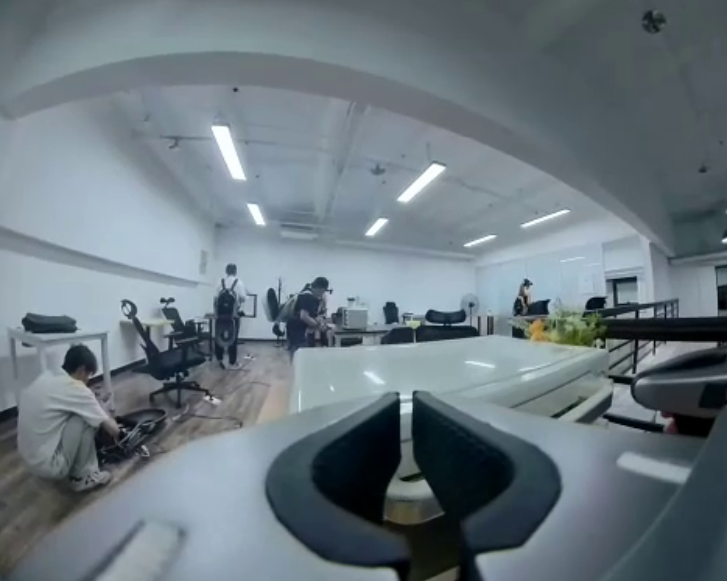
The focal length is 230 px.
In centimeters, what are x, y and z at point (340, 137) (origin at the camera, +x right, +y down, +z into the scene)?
(-41.4, -225.0, 312.1)

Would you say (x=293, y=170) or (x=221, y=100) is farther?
(x=293, y=170)

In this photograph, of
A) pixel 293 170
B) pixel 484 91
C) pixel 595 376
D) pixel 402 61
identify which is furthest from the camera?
pixel 293 170

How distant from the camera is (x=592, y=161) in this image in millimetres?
1354

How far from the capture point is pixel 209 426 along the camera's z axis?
1.83 metres

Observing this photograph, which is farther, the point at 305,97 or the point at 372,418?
the point at 305,97

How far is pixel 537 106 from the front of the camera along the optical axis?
113.8cm

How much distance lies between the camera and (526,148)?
4.161ft

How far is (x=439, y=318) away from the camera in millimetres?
1922

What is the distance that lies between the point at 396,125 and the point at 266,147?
6.579 ft

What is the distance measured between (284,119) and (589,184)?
146.04 inches

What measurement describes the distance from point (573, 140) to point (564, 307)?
6.596 ft

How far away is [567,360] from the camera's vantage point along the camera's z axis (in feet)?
0.70

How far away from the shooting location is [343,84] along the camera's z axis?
0.97 m

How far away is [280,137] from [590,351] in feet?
13.13

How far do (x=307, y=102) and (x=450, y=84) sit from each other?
218.4cm

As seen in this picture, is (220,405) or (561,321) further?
(220,405)

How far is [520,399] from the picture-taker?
0.17 meters

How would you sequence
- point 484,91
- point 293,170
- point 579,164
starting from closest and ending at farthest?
point 484,91 < point 579,164 < point 293,170

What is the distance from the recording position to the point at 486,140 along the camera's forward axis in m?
1.28

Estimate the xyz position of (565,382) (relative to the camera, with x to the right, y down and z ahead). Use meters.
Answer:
(0.221, 0.108, 0.193)

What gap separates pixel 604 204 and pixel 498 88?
210.3 centimetres

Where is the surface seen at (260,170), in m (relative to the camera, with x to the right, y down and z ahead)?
(-1.915, -2.119, 3.883)
